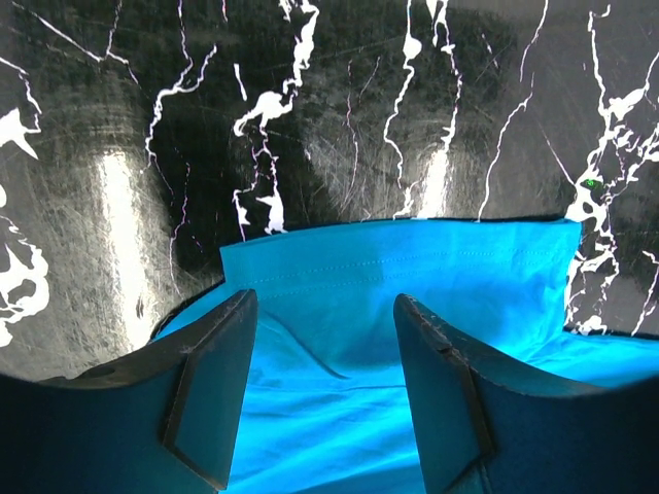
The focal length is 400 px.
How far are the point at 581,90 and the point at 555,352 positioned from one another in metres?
0.14

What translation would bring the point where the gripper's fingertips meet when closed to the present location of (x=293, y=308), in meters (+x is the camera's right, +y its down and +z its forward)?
(-0.014, 0.005, 0.020)

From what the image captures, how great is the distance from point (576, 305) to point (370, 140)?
163 millimetres

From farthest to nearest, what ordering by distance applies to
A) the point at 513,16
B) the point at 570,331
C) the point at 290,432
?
the point at 570,331
the point at 290,432
the point at 513,16

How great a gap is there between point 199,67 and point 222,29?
0.01 meters

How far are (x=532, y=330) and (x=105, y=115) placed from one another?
21.1 cm

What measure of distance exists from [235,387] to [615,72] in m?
0.20

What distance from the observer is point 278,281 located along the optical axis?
0.539 ft

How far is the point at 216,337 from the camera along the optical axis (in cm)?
10.0

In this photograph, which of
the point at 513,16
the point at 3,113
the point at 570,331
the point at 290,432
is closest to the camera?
the point at 3,113

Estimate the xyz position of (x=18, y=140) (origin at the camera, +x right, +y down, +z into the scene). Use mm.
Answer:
(-97, -34, 123)

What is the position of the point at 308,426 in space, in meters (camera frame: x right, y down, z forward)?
(-0.011, 0.087, 0.198)

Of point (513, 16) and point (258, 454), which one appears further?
point (258, 454)

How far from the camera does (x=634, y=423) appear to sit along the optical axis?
0.125 feet

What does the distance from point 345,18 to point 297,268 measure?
3.66 inches

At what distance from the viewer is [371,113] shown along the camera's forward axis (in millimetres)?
151

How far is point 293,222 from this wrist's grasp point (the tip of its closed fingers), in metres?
0.04

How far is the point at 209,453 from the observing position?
3.76 inches

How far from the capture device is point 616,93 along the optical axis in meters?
0.18

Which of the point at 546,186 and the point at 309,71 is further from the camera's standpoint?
the point at 546,186

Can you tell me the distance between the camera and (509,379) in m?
0.07

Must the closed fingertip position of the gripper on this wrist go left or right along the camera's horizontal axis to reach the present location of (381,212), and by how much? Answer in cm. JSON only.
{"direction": "right", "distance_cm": 2.3}

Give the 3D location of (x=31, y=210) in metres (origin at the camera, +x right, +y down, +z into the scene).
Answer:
(-0.099, -0.013, 0.132)

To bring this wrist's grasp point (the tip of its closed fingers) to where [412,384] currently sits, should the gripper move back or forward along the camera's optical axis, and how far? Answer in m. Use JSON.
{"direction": "back", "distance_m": 0.028}

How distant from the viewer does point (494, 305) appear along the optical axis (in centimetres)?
19.6

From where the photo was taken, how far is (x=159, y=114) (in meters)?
0.13

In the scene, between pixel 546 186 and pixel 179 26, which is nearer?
pixel 179 26
